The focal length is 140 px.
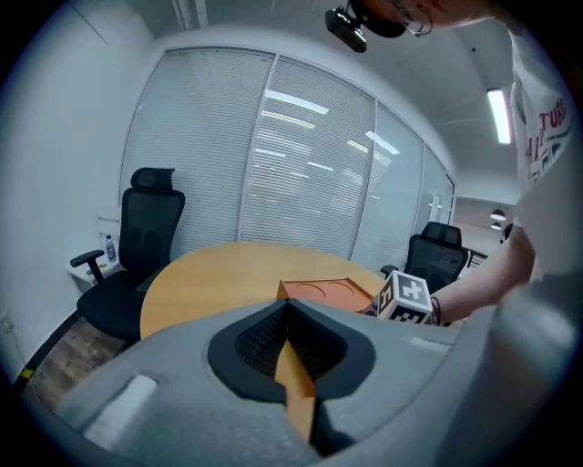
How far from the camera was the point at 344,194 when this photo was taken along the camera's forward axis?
1.22 m

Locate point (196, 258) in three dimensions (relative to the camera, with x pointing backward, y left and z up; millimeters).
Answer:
(-539, 421, -124)

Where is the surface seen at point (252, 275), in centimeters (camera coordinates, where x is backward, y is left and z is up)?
(-52.3, 15.0, -17.6)

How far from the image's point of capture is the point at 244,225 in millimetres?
1045

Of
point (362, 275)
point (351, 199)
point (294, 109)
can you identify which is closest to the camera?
point (362, 275)

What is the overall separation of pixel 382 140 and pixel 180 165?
76.99 inches

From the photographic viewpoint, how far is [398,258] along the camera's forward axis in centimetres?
170.5

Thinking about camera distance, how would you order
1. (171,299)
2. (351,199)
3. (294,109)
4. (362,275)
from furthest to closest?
(351,199) > (294,109) > (362,275) > (171,299)

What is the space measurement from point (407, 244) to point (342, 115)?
76.71 inches

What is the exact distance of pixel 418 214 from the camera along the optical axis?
1.64 metres

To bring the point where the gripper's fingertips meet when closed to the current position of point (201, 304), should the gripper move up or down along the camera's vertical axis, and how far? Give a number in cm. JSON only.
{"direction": "down", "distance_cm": 14.6}

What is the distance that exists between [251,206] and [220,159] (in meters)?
0.43

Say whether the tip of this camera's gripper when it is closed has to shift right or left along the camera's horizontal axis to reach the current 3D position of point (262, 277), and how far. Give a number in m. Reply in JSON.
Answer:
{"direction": "left", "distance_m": 0.117}

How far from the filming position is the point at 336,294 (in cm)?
36.2

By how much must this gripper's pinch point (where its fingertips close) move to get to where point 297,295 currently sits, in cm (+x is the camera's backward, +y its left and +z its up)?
(-22.1, -1.0, -11.1)

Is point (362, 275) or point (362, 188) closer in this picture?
point (362, 275)

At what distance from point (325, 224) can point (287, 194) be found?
44.7 cm

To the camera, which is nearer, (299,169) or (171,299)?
(171,299)

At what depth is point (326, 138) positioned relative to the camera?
105.1cm

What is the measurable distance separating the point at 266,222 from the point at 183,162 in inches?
31.64

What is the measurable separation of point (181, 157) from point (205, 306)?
3.564 ft

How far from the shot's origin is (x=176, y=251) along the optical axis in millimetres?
947

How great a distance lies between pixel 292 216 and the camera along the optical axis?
1.13 metres

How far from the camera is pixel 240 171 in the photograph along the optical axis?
3.146 ft

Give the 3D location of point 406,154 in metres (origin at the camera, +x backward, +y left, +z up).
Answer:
(-1.345, -1.524, 1.002)

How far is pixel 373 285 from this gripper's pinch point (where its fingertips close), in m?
0.66
